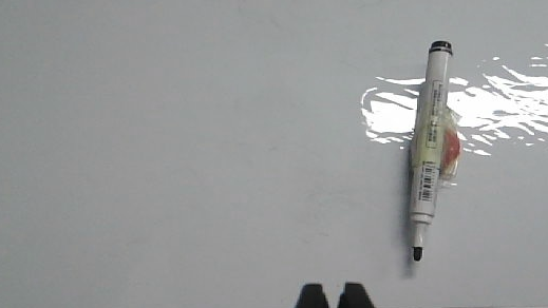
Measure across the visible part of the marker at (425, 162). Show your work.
Physical size ≈ 13.6 cm
Edge pixels: (418, 260), (436, 41)
Size in pixels = sqrt((436 - 418)^2 + (260 - 41)^2) = 220 px
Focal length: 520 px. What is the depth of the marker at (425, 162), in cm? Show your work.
Distance = focal length * physical size / size in pixels = 520 * 13.6 / 220 = 32.1 cm
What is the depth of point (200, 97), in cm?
34.7
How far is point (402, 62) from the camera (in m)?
0.357
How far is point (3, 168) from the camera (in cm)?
33.0
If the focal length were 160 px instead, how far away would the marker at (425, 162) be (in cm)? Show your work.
Distance = focal length * physical size / size in pixels = 160 * 13.6 / 220 = 9.9 cm
